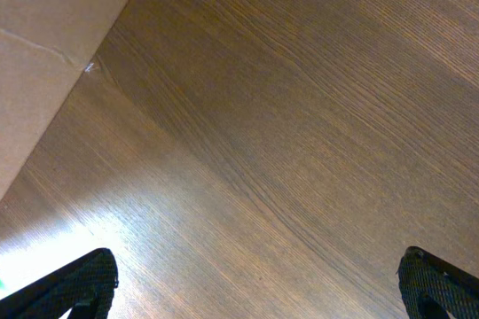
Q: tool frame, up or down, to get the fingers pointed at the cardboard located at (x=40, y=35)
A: up
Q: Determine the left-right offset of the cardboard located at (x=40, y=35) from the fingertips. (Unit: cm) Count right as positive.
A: -28.1
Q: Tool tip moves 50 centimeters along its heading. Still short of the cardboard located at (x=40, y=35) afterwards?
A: No
